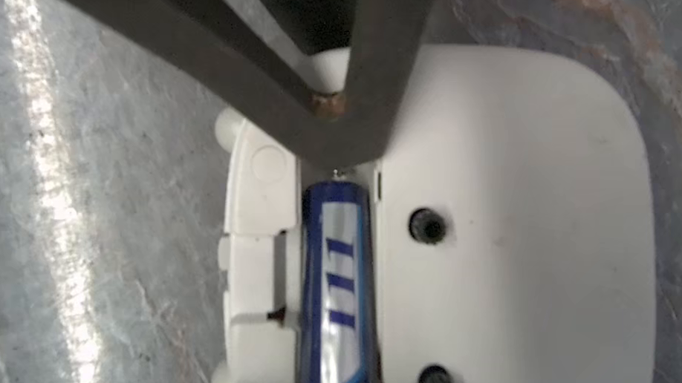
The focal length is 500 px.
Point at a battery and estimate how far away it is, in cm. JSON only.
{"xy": [336, 306], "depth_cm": 9.6}
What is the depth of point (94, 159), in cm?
13.4
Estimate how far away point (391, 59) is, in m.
0.075
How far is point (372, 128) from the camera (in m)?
0.090
